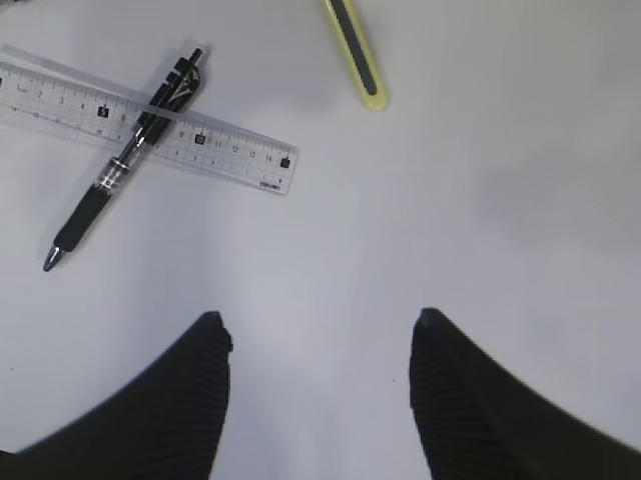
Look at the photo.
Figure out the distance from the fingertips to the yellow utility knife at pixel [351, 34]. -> The yellow utility knife at pixel [351, 34] is 0.205m away.
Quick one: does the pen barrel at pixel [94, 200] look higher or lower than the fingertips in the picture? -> In the picture, the pen barrel at pixel [94, 200] appears higher than the fingertips.
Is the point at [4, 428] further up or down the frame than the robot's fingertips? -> In the frame, the point at [4, 428] appears further down.
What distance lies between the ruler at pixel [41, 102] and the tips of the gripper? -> Around 0.211m to the ruler at pixel [41, 102].
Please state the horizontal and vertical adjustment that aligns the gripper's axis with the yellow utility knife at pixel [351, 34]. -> The in-plane displacement from the gripper axis to the yellow utility knife at pixel [351, 34] amounts to 0.023m right and 0.054m up.
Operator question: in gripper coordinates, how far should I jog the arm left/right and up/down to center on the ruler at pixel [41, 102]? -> The alignment correction needed for the ruler at pixel [41, 102] in gripper coordinates is 0.137m left and 0.024m up.
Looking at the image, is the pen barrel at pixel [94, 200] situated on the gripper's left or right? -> Confirmed: left.
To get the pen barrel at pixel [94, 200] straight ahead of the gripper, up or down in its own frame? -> In the tool frame, the vertical direction toward the pen barrel at pixel [94, 200] is down.
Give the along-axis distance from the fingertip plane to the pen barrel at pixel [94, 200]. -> 0.153m forward.
